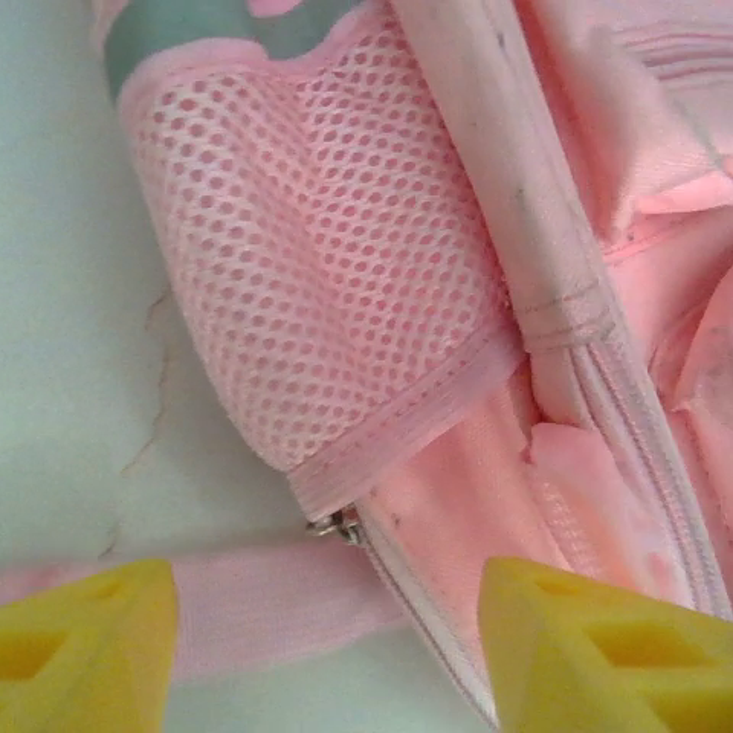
Q1. How far must I push the gripper forward so the fingertips line up with the thin pink backpack strap at 258,607? [cm]
A1. 3.2 centimetres

Q2. to reach the large pink fabric backpack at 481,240 the gripper should move how much each direction in its frame
[cm]
A2. right 2.7 centimetres, up 4.4 centimetres, forward 3.9 centimetres

Q3. How far do you have to raise or lower the gripper, in its own frame, to point straight at the thin pink backpack strap at 258,607? [cm]
A3. down 4.1 centimetres

Q4. How much do the fingers need to go left or right to get in line with the thin pink backpack strap at 258,607? [cm]
A4. left 1.6 centimetres

